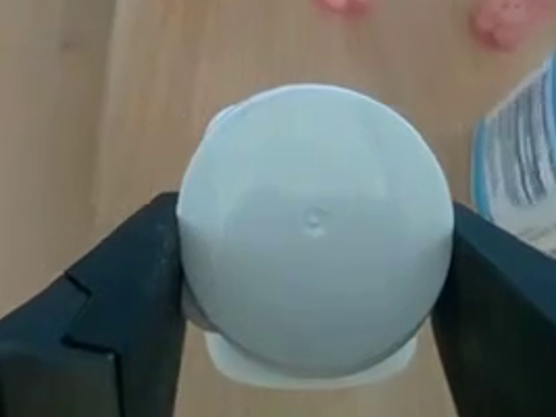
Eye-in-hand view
the white cap seen at (313, 205) how wide
Measure in millimeters. Return JSON.
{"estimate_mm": 38}
